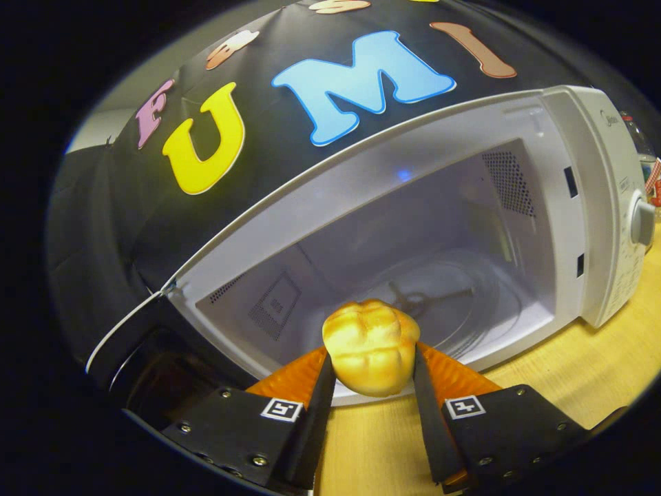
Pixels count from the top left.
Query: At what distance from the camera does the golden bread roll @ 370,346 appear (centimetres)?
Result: approximately 11.5 centimetres
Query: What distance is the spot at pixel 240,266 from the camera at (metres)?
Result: approximately 0.132 metres
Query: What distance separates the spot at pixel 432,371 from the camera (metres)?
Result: approximately 0.090 metres
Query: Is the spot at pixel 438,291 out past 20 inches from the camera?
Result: no
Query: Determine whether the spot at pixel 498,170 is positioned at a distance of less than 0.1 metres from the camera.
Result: no
